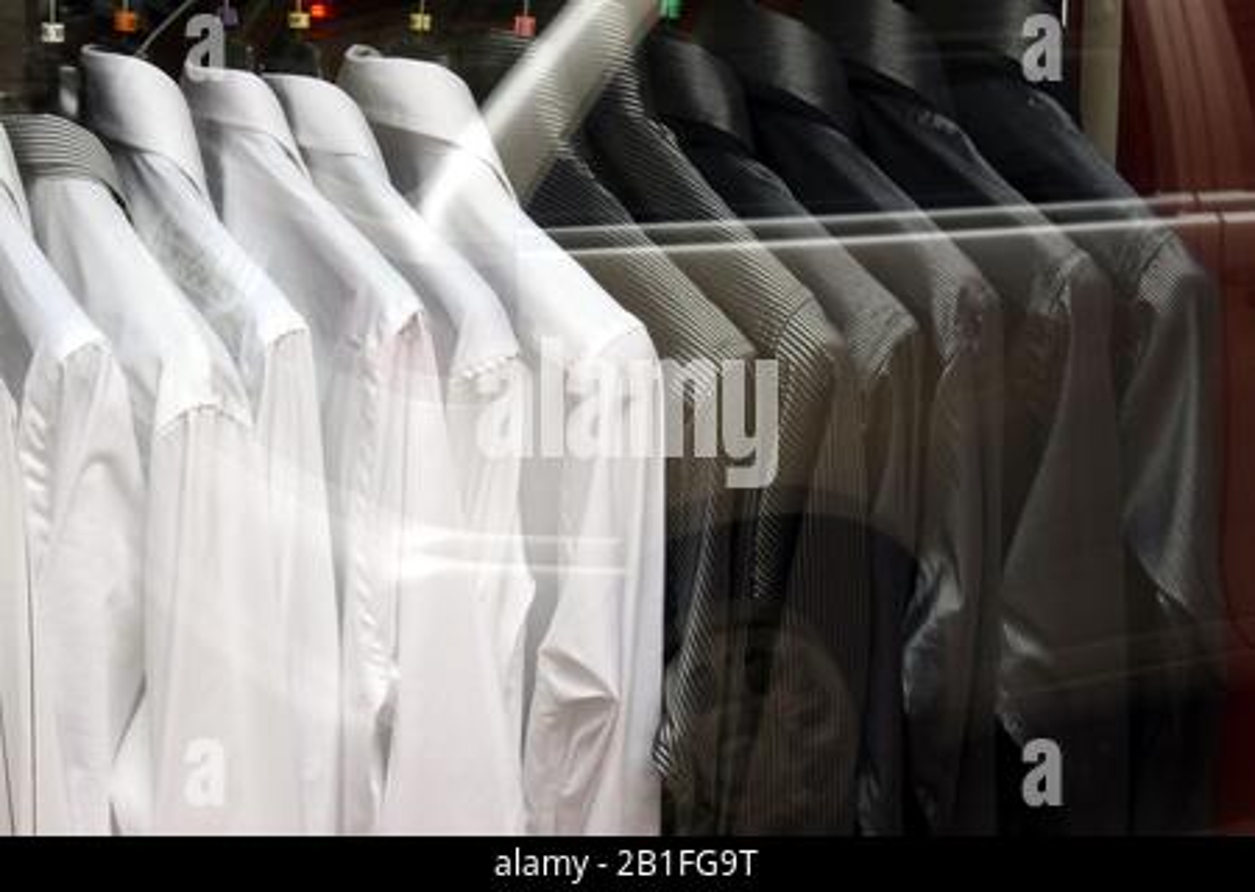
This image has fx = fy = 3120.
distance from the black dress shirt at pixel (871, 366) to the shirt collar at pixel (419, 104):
0.4 m
